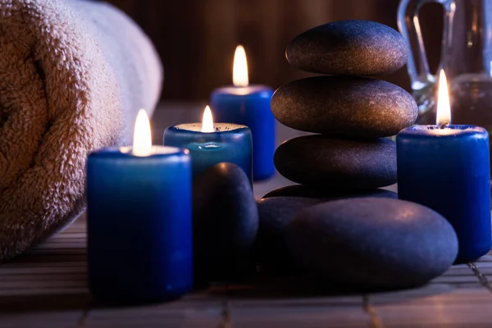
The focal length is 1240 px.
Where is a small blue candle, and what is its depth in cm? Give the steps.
Location: (139, 222)
Edge pixels: (139, 114), (139, 301)
Size in the image = 301 − 114 = 187 px
Physical size ≈ 7.4 cm
Depth = focal length × physical size ÷ size in the image = 1240 × 7.4 ÷ 187 = 49.1 cm
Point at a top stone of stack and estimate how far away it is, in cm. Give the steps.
Location: (349, 48)
Edge pixels: (285, 52), (407, 48)
Size in the image = √((407 − 285)² + (52 − 48)²) = 122 px
Physical size ≈ 5.7 cm
Depth = focal length × physical size ÷ size in the image = 1240 × 5.7 ÷ 122 = 57.9 cm
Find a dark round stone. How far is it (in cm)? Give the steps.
Location: (372, 242)
Edge pixels: (287, 237), (456, 248)
Size in the image = √((456 − 287)² + (248 − 237)²) = 169 px
Physical size ≈ 6.9 cm
Depth = focal length × physical size ÷ size in the image = 1240 × 6.9 ÷ 169 = 50.6 cm
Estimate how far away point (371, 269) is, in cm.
49.6
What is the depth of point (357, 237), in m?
0.497
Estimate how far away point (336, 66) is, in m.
0.584
